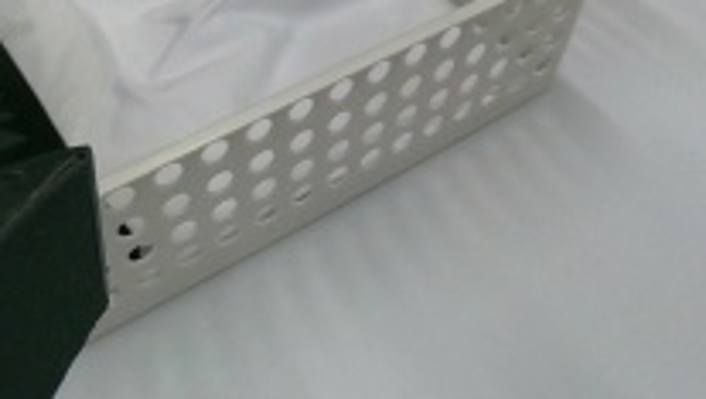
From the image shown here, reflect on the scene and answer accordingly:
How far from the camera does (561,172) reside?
302 millimetres

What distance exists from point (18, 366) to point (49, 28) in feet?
0.90

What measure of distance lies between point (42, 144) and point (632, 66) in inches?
10.12

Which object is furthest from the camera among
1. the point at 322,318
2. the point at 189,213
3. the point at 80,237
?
the point at 322,318

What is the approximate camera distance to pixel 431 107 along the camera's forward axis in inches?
10.89

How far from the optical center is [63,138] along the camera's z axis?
28.0 centimetres

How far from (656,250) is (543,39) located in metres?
0.09

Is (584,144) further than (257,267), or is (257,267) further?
(584,144)

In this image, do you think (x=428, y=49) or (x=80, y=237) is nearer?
(x=80, y=237)

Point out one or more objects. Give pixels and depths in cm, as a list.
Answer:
- white cloth (206,1): 33.2 cm

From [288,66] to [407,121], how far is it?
0.08 m

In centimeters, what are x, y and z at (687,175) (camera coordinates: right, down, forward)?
(13.7, -1.0, 30.2)

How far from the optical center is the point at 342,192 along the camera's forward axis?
0.28m

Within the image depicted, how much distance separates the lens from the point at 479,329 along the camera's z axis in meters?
0.26

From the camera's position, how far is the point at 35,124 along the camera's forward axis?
0.923ft

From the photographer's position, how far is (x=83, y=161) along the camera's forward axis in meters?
0.09

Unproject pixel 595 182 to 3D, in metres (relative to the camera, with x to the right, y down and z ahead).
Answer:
(0.098, -0.007, 0.299)

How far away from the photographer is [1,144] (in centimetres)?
27.6
